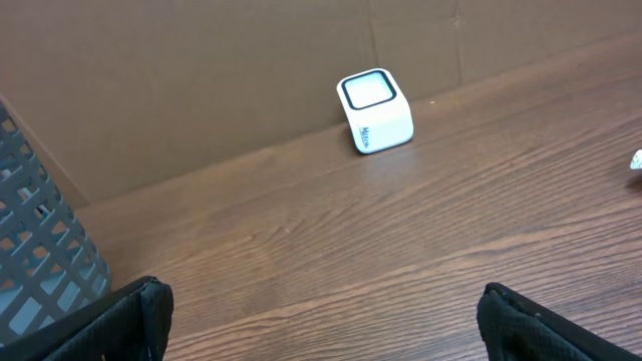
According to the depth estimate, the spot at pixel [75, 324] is 6.5 centimeters from the camera.
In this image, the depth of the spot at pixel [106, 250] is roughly 48.0 centimeters.
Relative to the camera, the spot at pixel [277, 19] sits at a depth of 53.4 centimeters.
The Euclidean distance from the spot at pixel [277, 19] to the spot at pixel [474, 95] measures 35.8 centimeters.
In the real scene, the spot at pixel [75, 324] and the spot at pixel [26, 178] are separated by 28.4 centimeters, point to point.
